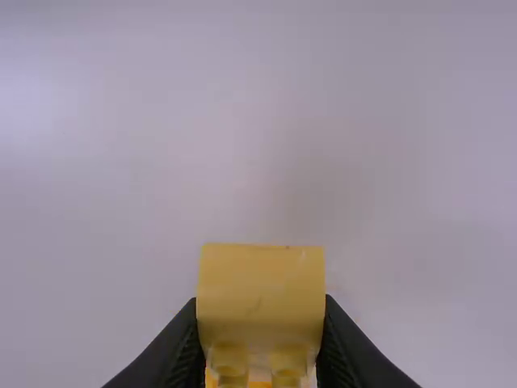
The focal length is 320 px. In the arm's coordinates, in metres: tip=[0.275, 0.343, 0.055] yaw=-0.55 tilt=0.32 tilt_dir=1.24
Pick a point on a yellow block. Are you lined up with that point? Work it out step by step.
Yellow block: at (260, 292)
Going straight down, the gripper lands at: (261, 313)
Error right in the image ≈ 0.001 m
Error up in the image ≈ 0.014 m
Image right, in the arm's axes = (cos(yaw), sin(yaw)) = (cos(-0.55), sin(-0.55)) = (0.853, -0.523)
Image up, in the arm's axes = (-sin(yaw), cos(yaw)) = (0.523, 0.853)
Move = error right · image right + error up · image up = 0.001 · (0.853, -0.523) + 0.014 · (0.523, 0.853) = (0.008, 0.011) m
New position = tip + move = (0.275, 0.343) + (0.008, 0.011) = (0.283, 0.354) m
Length of the move = √(0.008² + 0.011²) = 0.014 m
Lined up (within 0.02 m)? 0.014 < 0.02, so yes
